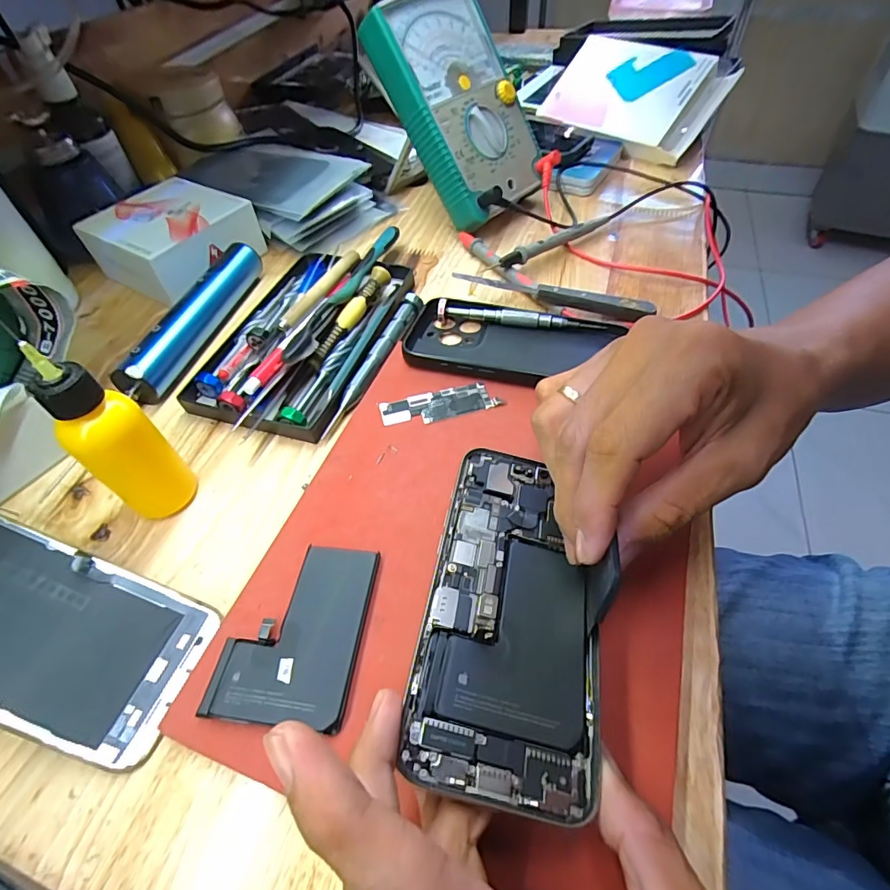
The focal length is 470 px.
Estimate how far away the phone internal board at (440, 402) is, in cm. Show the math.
Edges: (382, 422), (496, 396)
Physical size across the line of sight ≈ 7.2 cm
Size in the image = √((496 − 382)² + (422 − 396)²) = 117 px
Distance = focal length × physical size ÷ size in the image = 470 × 7.2 ÷ 117 = 28.9 cm
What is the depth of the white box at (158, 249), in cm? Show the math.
Edges: (105, 274), (250, 202)
Physical size across the line of sight ≈ 13.6 cm
Size in the image = √((250 − 105)² + (274 − 202)²) = 162 px
Distance = focal length × physical size ÷ size in the image = 470 × 13.6 ÷ 162 = 39.5 cm
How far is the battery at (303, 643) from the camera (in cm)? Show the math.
Edges: (312, 547), (269, 727)
Physical size across the line of sight ≈ 8.2 cm
Size in the image = √((312 − 269)² + (727 − 547)²) = 185 px
Distance = focal length × physical size ÷ size in the image = 470 × 8.2 ÷ 185 = 20.8 cm
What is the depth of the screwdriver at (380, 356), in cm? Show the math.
Edges: (418, 296), (341, 411)
Physical size across the line of sight ≈ 9.3 cm
Size in the image = √((418 − 341)² + (411 − 296)²) = 138 px
Distance = focal length × physical size ÷ size in the image = 470 × 9.3 ÷ 138 = 31.7 cm
